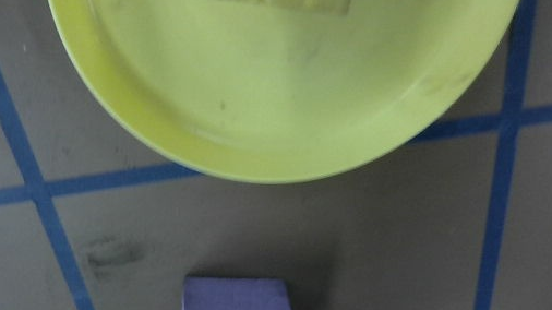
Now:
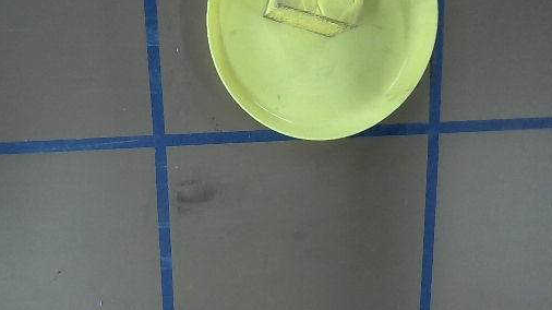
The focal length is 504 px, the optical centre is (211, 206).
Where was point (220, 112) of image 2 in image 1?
[127, 139]
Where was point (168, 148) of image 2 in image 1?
[56, 200]
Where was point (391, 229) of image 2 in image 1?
[426, 270]
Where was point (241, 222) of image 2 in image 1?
[192, 282]
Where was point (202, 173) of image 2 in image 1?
[118, 227]
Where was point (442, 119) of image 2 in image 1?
[526, 104]
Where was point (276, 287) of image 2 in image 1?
out of view
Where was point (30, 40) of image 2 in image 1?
out of view
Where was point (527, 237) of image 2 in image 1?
out of view
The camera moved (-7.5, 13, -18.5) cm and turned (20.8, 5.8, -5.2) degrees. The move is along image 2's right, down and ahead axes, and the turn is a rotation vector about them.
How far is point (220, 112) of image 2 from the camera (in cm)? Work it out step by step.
In image 1: (127, 139)
Lens distortion: small
With the camera's turn undone = (127, 139) rotated by (-20.8, -5.8, 5.2) degrees = (69, 315)
Shift in y = 315 - 112 = 203 px
Pixels from centre = 315 - 206 = 109 px
Depth = (focal length * move down - pixels from centre * move ahead) / shift = (504 * 13 - 109 * (-18.5)) / 203 = (6552 - (-2016.5)) / 203 = 8568.5 / 203 = 42.2 cm
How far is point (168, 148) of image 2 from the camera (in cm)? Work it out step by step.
In image 1: (56, 200)
Lens distortion: small
With the camera's turn undone = (56, 200) rotated by (-20.8, -5.8, 5.2) degrees = (-21, 375)
Shift in y = 375 - 148 = 227 px
Pixels from centre = 375 - 206 = 169 px
Depth = (focal length * move down - pixels from centre * move ahead) / shift = (504 * 13 - 169 * (-18.5)) / 227 = (6552 - (-3126.5)) / 227 = 9678.5 / 227 = 42.6 cm
